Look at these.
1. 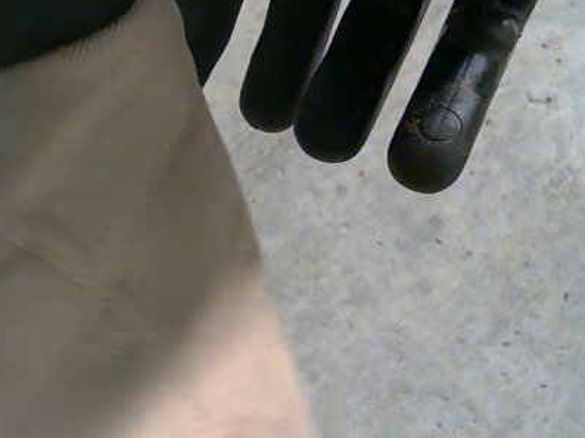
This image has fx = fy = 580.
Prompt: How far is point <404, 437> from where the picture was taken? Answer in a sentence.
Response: From the look of it, point <404, 437> is 24.8 inches from the camera.

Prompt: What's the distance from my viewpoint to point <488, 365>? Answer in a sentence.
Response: Point <488, 365> has a depth from the camera of 24.4 inches.

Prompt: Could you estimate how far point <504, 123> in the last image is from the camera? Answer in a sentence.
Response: The distance from the camera to point <504, 123> in the last image is 24.7 inches.

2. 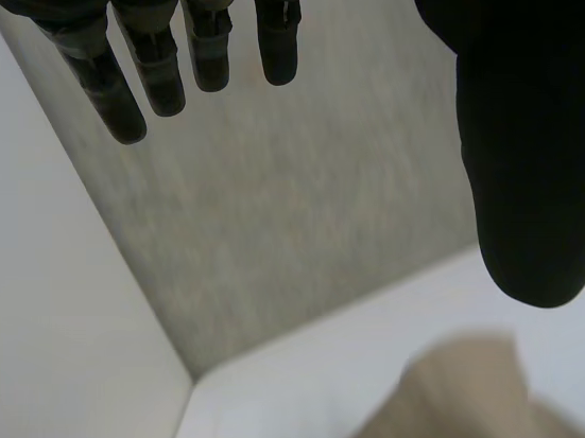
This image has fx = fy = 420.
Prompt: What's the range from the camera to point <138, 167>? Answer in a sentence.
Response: In camera coordinates, point <138, 167> has a depth of 26.0 inches.

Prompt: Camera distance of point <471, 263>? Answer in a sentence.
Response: Measured from the camera, point <471, 263> is 25.3 inches away.

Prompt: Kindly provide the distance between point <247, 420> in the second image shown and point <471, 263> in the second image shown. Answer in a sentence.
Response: The Euclidean distance from point <247, 420> in the second image shown to point <471, 263> in the second image shown measures 15.9 inches.

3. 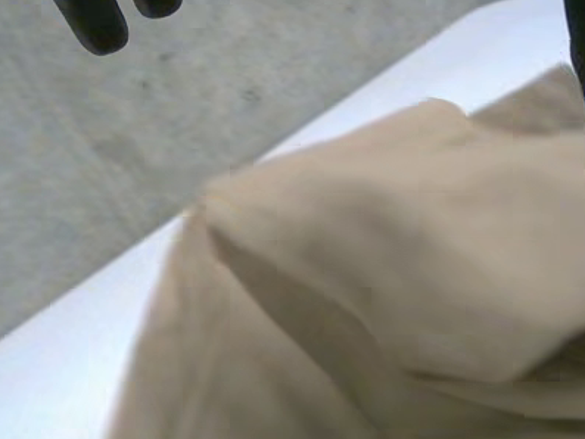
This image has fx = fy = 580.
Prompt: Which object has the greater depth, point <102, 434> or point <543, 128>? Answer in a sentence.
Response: Of the two, point <102, 434> and point <543, 128>, the farther is point <102, 434>.

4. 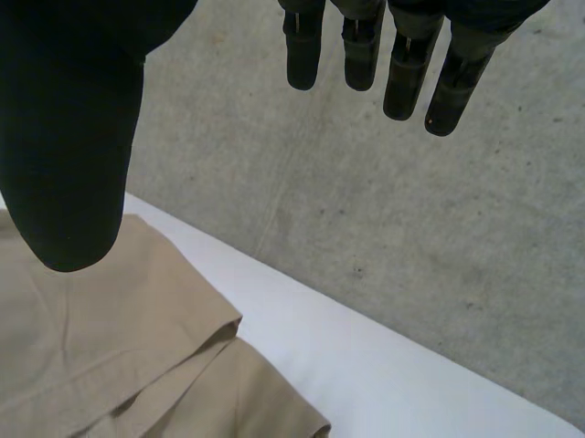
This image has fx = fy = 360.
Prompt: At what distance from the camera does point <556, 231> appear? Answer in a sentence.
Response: Relative to the camera, point <556, 231> sits at a depth of 23.0 inches.

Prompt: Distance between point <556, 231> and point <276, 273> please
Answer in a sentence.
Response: A straight line from point <556, 231> to point <276, 273> would be 19.6 inches long.

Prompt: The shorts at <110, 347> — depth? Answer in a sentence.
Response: The depth of the shorts at <110, 347> is 11.3 inches.

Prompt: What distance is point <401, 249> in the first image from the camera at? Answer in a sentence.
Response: From where the picture was taken, point <401, 249> in the first image is about 25.1 inches away.

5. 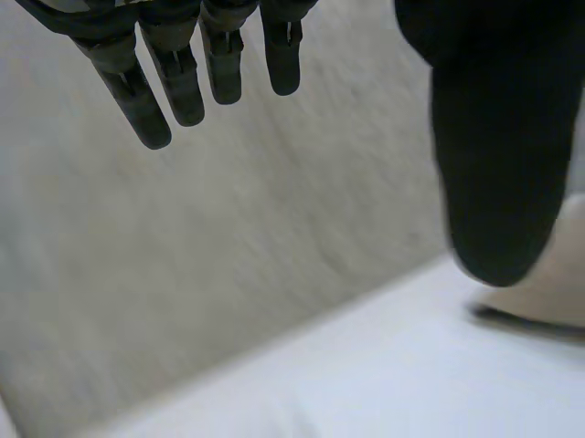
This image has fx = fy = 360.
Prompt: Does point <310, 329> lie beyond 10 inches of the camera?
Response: Yes

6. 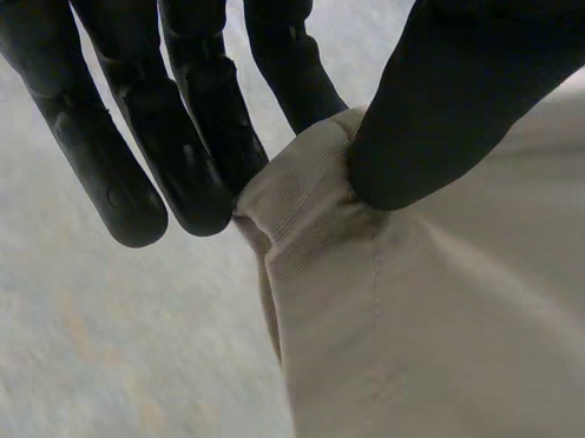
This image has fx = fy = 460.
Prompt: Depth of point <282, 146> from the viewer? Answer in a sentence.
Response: The depth of point <282, 146> is 30.3 inches.

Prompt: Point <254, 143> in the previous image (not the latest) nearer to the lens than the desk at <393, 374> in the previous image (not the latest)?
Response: No

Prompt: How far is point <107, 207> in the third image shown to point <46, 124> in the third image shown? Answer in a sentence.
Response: The distance from point <107, 207> in the third image shown to point <46, 124> in the third image shown is 4.4 inches.

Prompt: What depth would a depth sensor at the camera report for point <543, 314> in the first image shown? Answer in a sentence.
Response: The camera sees point <543, 314> in the first image shown at a depth of 24.2 inches.

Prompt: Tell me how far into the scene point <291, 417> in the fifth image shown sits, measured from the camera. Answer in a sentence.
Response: The range from the camera to point <291, 417> in the fifth image shown is 18.9 inches.

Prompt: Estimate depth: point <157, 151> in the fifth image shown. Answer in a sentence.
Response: From the look of it, point <157, 151> in the fifth image shown is 25.0 inches from the camera.

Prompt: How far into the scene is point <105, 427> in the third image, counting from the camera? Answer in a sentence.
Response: Point <105, 427> in the third image appears at a camera distance of 18.2 inches.

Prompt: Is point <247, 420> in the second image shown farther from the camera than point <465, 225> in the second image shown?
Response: No

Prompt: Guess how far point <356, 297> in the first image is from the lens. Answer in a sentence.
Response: The camera is separated from point <356, 297> in the first image by 25.4 inches.

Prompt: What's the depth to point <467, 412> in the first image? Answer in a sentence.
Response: The distance between the camera and point <467, 412> in the first image comes out to 24.5 inches.

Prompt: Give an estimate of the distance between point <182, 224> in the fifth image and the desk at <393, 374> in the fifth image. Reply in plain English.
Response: Straight-line distance, point <182, 224> in the fifth image to the desk at <393, 374> in the fifth image: 16.7 inches.

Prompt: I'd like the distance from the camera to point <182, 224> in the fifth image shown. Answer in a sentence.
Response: From where the picture was taken, point <182, 224> in the fifth image shown is about 25.4 inches away.

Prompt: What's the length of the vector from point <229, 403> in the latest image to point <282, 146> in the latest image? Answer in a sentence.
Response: The distance of point <229, 403> in the latest image from point <282, 146> in the latest image is about 16.0 inches.

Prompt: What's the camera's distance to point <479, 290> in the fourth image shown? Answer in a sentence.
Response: The estimated depth of point <479, 290> in the fourth image shown from the camera is 24.8 inches.

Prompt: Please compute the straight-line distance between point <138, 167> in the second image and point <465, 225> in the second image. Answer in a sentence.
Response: The estimated distance from point <465, 225> in the second image to point <138, 167> in the second image is 21.2 inches.

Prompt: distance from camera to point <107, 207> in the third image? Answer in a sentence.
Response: The depth of point <107, 207> in the third image is 26.7 inches.

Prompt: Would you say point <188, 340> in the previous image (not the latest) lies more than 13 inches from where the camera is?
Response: Yes

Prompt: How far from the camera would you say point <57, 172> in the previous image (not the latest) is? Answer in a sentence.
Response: The range from the camera to point <57, 172> in the previous image (not the latest) is 23.5 inches.

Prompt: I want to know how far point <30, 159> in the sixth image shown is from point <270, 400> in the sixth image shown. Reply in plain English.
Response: Straight-line distance, point <30, 159> in the sixth image shown to point <270, 400> in the sixth image shown: 20.1 inches.

